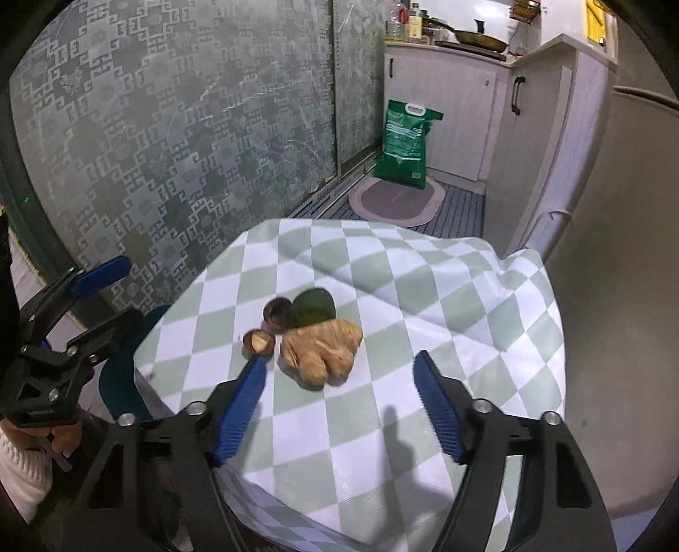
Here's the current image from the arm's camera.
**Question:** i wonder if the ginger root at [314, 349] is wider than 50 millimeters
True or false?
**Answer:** false

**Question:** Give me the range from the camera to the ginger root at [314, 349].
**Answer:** I'd estimate 14.5 centimeters.

